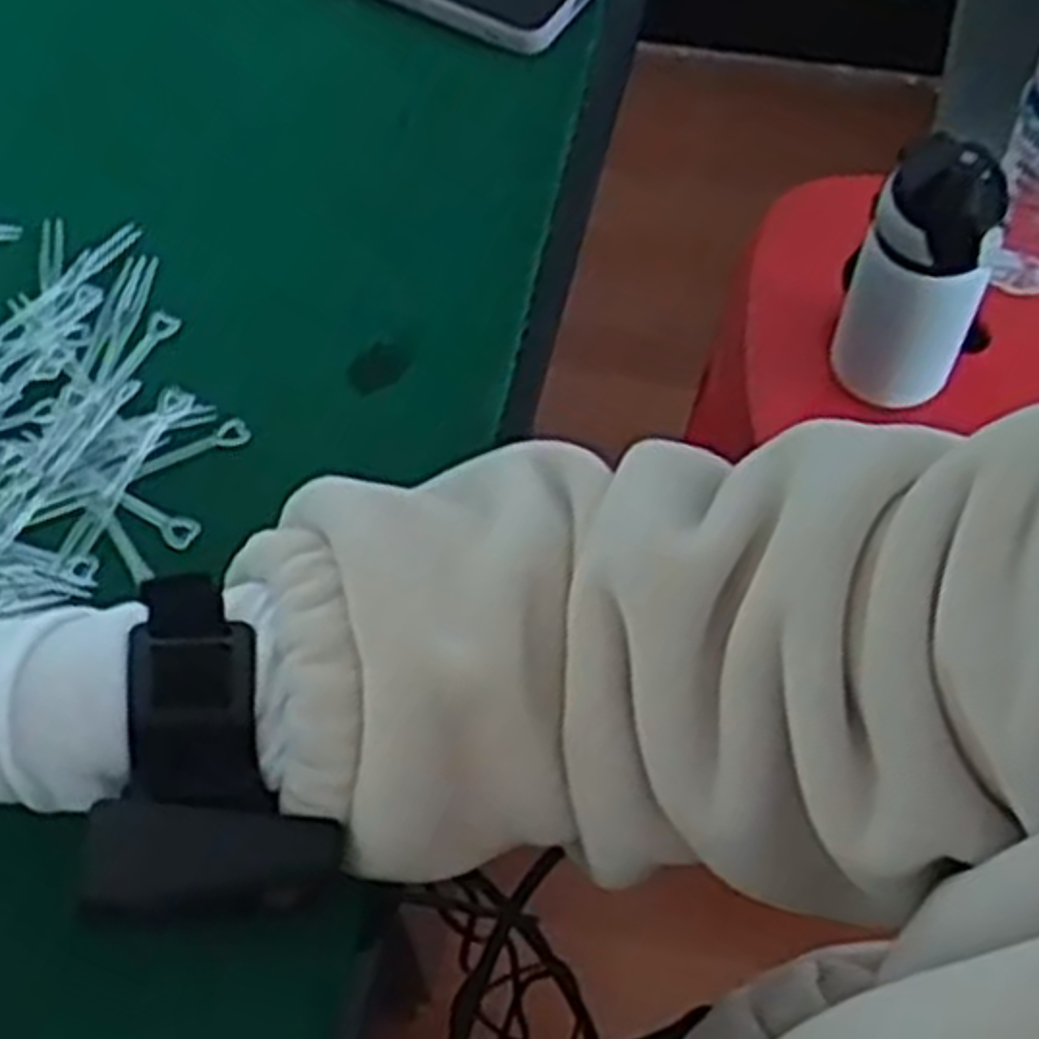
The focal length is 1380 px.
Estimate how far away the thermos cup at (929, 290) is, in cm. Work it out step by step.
Edges: (948, 134), (881, 412)
Actual span ≈ 16.7 cm
Span in the image = √((948 − 881)² + (412 − 134)²) = 286 px
Distance from the camera = focal length × actual span ÷ span in the image = 1380 × 16.7 ÷ 286 = 80.6 cm
